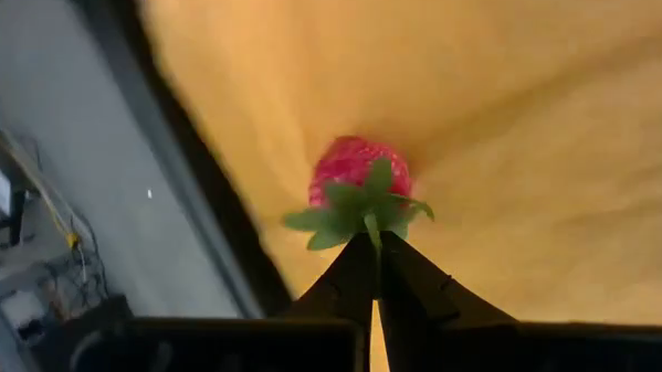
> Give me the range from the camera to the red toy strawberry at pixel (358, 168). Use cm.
11.7 cm
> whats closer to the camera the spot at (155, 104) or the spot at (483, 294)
The spot at (483, 294)
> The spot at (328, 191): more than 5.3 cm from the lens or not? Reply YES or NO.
YES
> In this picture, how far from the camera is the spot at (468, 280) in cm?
12.2 cm
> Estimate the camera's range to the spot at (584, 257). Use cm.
10.2 cm
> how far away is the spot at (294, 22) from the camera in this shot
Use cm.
12.5 cm
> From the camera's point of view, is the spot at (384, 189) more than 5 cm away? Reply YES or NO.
YES
